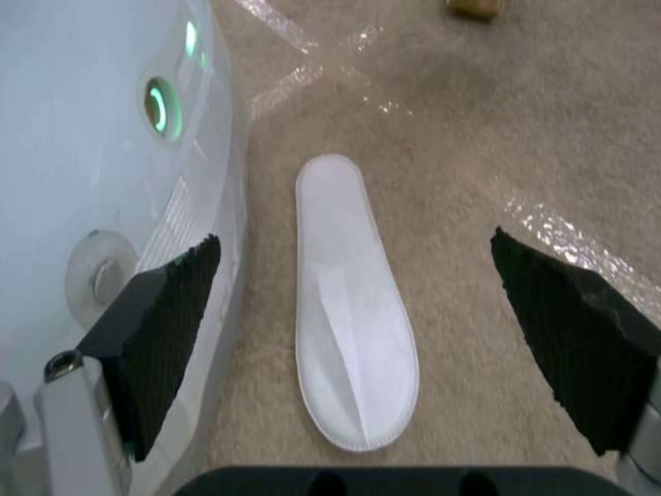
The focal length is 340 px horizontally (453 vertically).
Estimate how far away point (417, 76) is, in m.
0.526
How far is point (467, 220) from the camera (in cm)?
39.0
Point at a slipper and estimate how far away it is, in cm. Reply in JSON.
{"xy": [357, 357], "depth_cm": 29.9}
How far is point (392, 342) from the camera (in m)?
0.310
